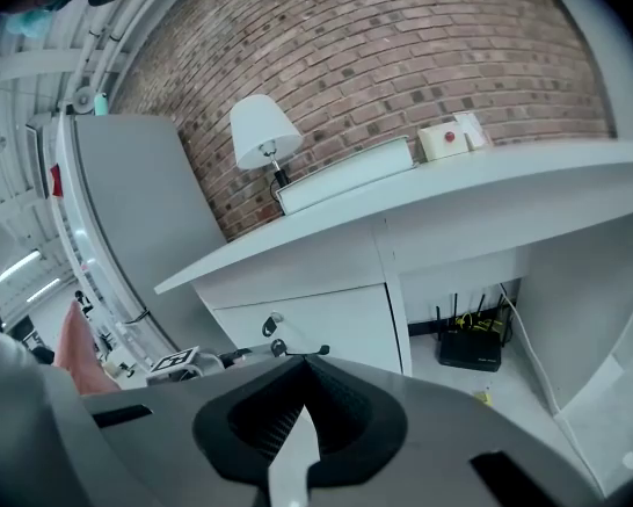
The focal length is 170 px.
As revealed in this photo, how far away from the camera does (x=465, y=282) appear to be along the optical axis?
52.8 centimetres

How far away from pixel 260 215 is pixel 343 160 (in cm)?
65.7

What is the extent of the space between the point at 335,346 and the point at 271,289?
112 millimetres

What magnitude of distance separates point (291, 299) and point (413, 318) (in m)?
0.671

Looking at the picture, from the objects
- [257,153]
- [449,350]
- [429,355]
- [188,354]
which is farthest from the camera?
[429,355]

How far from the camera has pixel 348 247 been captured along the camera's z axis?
15.1 cm

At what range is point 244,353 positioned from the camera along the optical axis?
0.199 m

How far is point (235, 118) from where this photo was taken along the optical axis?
39.3 cm

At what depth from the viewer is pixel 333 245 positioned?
0.505ft

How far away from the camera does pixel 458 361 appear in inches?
18.52

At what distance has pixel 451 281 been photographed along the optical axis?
542 millimetres

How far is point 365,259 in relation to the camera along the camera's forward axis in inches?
5.96

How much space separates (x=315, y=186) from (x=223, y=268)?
0.157 m

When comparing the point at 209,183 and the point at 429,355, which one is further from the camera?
the point at 209,183

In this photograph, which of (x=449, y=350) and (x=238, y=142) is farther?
(x=449, y=350)

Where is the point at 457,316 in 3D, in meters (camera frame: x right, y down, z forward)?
(0.598, 0.252, 0.595)

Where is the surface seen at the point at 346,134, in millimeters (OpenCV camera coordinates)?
(104, -417, 548)
